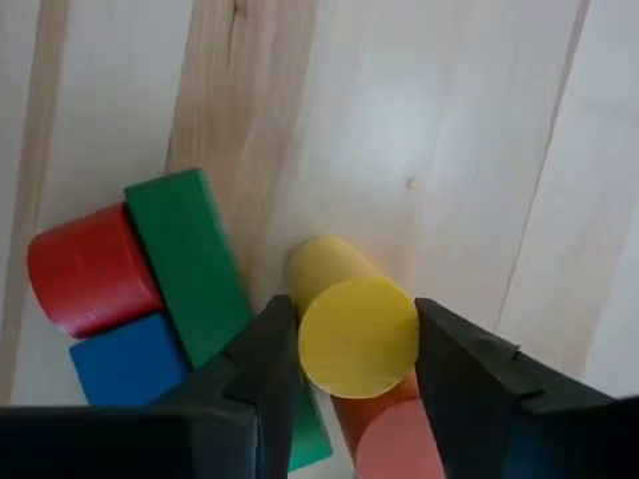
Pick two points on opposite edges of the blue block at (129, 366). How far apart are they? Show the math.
True size: about 3.1 cm
Endpoints: (81, 385), (181, 347)
Size in pixels = sqrt((181 - 81)^2 + (385 - 347)^2) = 107 px
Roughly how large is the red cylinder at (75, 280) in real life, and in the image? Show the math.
True size: about 3.2 cm
Endpoints: (36, 296), (143, 255)
Size in pixels = sqrt((143 - 36)^2 + (296 - 255)^2) = 115 px
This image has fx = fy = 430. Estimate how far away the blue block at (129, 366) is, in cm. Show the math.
Depth = focal length * true size / size in pixels = 430 * 3.1 / 107 = 12.5 cm
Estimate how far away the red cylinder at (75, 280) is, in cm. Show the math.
Depth = focal length * true size / size in pixels = 430 * 3.2 / 115 = 12.0 cm
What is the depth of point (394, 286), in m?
0.10
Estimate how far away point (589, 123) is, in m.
0.16
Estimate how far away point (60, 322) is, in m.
0.13
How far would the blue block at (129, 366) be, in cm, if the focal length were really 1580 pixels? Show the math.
Depth = focal length * true size / size in pixels = 1580 * 3.1 / 107 = 45.8 cm
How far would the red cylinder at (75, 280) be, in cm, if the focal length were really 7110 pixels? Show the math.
Depth = focal length * true size / size in pixels = 7110 * 3.2 / 115 = 197.8 cm
